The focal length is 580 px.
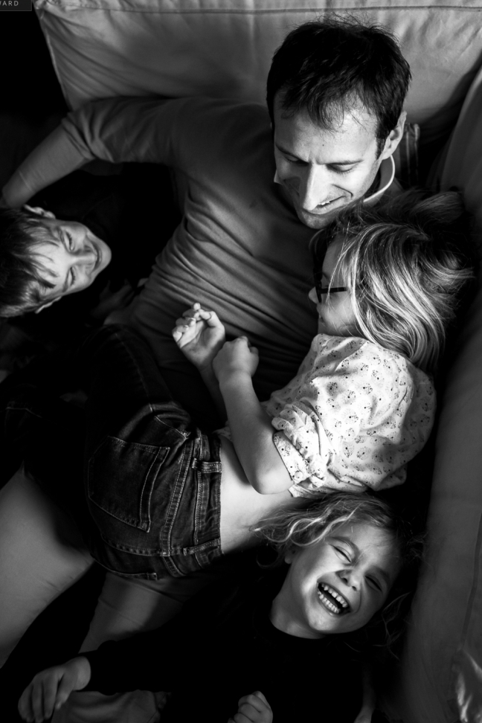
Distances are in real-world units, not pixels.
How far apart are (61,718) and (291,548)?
54 cm

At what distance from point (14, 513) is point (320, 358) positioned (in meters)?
0.67

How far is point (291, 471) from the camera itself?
3.07ft

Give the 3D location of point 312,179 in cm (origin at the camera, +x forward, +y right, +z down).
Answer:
(99, 12, -31)

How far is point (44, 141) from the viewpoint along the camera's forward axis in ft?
4.91

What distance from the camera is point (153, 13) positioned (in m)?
1.22

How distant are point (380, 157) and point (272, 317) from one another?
385 millimetres

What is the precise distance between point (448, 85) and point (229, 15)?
47cm

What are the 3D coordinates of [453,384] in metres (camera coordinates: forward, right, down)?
(1.01, 0.37, 0.04)

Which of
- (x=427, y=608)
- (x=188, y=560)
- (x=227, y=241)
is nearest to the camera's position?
(x=427, y=608)

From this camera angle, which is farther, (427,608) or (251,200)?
(251,200)

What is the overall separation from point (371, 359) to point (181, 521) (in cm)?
42

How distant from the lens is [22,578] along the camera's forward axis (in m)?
1.13

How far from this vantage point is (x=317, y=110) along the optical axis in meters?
0.92

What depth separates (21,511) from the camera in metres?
1.15

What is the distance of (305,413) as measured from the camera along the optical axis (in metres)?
0.93

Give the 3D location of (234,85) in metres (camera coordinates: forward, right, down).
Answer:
(1.31, -0.01, -0.62)

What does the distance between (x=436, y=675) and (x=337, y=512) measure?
296 millimetres

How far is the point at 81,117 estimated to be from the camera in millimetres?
1425

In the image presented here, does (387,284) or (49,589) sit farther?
(49,589)

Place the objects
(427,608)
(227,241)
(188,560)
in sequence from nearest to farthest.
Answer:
(427,608), (188,560), (227,241)

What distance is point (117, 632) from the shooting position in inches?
44.2

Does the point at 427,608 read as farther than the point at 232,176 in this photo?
No
